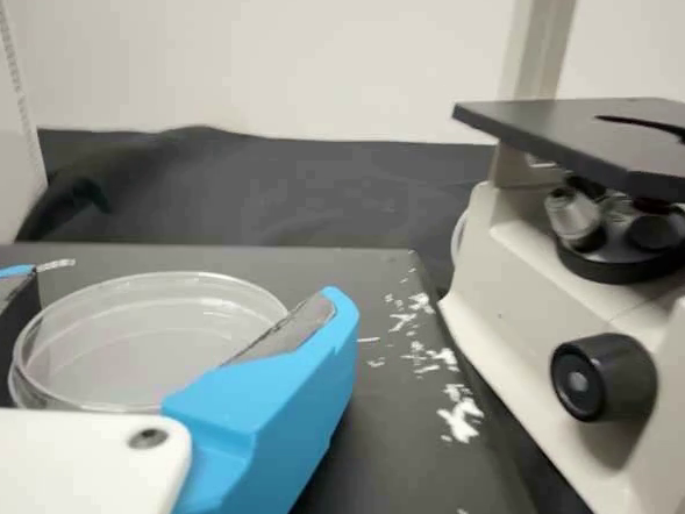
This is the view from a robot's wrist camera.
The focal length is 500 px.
Seen from the camera, the point at [125, 40] lies at a depth of one hundred three centimetres.
The distance from the point at [27, 147] to the point at [125, 40] is fifty-eight centimetres.
Seen from the camera, the point at [27, 147] lies at a depth of fifty-six centimetres.
The point at [446, 387] sits nineteen centimetres from the camera.
The point at [232, 168] has a depth from the camera of eighty-seven centimetres.
